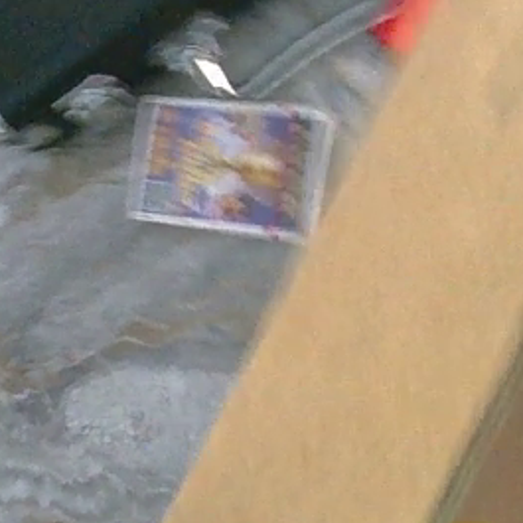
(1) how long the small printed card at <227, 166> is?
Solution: Approximately 9.2 centimeters
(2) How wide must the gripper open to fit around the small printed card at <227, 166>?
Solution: Approximately 6.0 centimeters
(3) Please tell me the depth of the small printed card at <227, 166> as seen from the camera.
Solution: Approximately 35.8 centimeters
